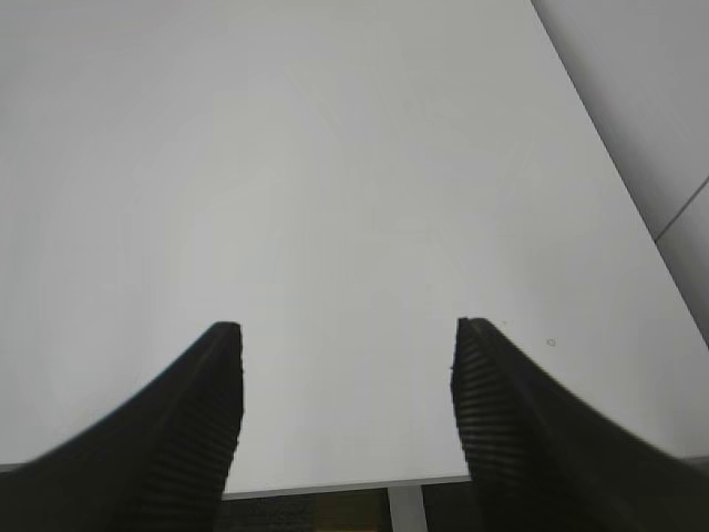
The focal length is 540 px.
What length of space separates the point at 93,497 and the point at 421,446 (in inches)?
12.44

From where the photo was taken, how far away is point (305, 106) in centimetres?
50.5

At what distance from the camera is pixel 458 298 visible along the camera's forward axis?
1.361ft

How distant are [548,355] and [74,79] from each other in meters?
0.46

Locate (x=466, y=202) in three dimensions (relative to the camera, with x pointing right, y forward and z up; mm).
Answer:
(95, 469, 38)

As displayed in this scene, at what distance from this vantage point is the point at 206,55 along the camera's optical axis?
526 mm

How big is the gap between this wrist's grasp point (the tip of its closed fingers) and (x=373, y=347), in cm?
26.5

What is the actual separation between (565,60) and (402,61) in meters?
0.23

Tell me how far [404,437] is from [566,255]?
211mm

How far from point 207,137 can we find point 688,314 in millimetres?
421

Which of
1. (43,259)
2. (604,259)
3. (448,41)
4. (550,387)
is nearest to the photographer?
(550,387)

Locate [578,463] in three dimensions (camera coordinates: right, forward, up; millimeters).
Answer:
(28, 68, -27)

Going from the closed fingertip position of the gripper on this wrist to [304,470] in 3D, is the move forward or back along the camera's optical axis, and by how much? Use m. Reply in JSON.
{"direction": "forward", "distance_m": 0.210}

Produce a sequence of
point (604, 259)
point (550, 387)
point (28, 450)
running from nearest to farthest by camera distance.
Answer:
1. point (550, 387)
2. point (28, 450)
3. point (604, 259)

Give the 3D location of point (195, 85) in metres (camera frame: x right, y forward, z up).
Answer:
(-0.148, 0.501, 0.147)

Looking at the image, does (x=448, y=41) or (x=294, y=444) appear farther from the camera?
(x=448, y=41)

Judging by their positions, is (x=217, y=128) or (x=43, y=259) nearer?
(x=43, y=259)

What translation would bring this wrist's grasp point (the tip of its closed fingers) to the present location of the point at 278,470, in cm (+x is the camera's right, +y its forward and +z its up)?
(-4.6, 20.7, -10.9)

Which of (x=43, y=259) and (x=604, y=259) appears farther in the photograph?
(x=604, y=259)

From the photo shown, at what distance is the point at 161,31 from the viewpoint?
53.7 centimetres

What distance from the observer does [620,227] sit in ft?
1.58

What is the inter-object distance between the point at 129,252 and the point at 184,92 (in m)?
0.17

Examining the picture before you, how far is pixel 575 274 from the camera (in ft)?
1.46

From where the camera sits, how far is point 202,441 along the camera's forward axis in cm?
9.0

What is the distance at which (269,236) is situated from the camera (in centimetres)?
41.6

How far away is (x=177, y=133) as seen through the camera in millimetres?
464

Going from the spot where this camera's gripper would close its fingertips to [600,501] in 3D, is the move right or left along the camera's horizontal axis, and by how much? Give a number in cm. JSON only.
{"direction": "right", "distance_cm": 2.8}
